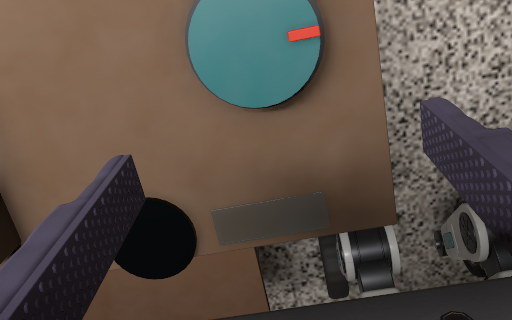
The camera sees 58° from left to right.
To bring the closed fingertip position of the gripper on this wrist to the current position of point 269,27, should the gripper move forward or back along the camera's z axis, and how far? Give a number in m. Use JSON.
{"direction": "forward", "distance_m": 0.137}

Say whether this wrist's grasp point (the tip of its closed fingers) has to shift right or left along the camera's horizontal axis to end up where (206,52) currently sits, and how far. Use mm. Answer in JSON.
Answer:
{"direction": "left", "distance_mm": 47}

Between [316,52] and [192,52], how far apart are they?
94mm

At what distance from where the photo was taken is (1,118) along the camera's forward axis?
41.9cm

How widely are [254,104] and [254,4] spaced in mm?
75

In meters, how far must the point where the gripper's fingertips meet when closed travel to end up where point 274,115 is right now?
0.206

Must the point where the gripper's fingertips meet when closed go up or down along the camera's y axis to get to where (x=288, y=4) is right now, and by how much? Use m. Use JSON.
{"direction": "up", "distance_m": 0.111}

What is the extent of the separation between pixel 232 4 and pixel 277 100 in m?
0.080

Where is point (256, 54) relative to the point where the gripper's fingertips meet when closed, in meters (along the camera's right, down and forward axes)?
(-0.009, -0.077, 0.144)

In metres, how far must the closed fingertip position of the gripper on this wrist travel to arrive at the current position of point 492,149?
0.093

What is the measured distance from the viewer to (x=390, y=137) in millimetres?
1272

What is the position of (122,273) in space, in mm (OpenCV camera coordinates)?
(-266, 226, 920)

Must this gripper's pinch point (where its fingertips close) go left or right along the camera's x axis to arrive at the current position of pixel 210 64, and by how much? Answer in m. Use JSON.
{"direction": "left", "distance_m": 0.044}

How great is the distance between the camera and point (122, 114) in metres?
0.414

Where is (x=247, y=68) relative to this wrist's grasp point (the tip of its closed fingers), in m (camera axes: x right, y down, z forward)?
(-0.016, -0.067, 0.148)

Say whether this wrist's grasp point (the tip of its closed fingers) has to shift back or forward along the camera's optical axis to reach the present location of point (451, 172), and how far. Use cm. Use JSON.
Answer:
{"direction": "back", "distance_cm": 3.7}

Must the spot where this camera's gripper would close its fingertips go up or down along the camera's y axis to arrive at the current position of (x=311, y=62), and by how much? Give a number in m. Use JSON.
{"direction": "up", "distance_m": 0.071}

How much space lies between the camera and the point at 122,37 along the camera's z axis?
1.278 feet

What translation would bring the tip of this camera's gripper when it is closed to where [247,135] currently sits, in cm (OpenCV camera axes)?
(-1.7, -1.9, 21.0)

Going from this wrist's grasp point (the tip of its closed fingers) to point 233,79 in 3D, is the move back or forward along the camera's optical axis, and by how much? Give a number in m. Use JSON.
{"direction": "forward", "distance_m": 0.152}
